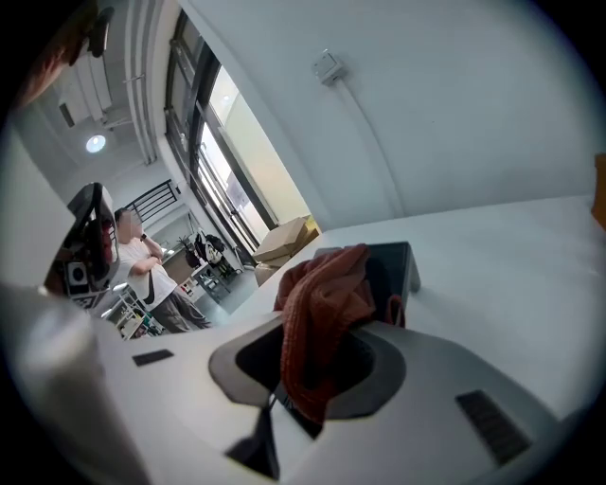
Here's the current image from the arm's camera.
The cloth at (318, 314) has a depth from the camera of 7.5 centimetres.
The camera depth at the spot at pixel (199, 134) is 137.2 centimetres.
Of the spot at pixel (305, 300) and the spot at pixel (301, 150), the one farther from the camera is the spot at pixel (301, 150).
Depth comparison of the spot at pixel (300, 133) and the spot at pixel (252, 221): the farther is the spot at pixel (252, 221).
Between the spot at pixel (338, 198) and the spot at pixel (262, 221), the one lying at greater depth is the spot at pixel (262, 221).
Between the spot at pixel (305, 300) and the cloth at (318, 314), the distance is 1.1 centimetres.
